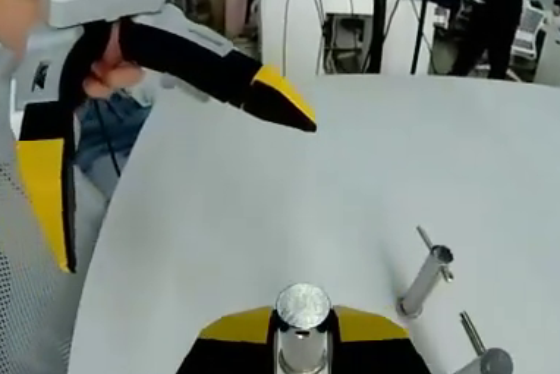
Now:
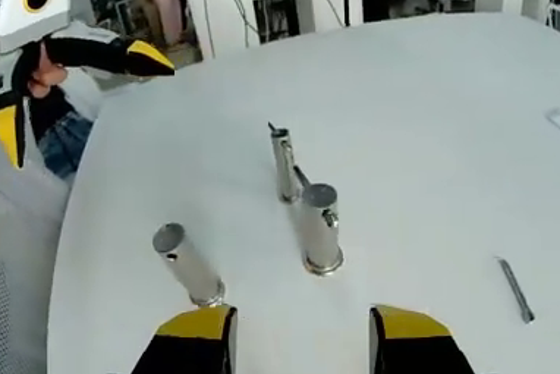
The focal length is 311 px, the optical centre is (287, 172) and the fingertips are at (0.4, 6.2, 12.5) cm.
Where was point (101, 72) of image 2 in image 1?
[193, 88]
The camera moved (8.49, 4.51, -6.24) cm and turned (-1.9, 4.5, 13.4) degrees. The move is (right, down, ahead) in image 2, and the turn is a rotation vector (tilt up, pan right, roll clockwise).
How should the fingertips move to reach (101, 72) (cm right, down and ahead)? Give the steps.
Match in image 1: (193, 88)
Lens distortion: too large to triangulate
Depth by eye: about 23.7 cm
Right of the camera: about -16.9 cm
Down from the camera: about -9.1 cm
Offset = (right, down, depth) - fingertips = (-16.9, -9.1, 23.7) - (0.4, 6.2, 12.5) = (-17.3, -15.3, 11.2) cm
Would closing now pinch that exact spot? no
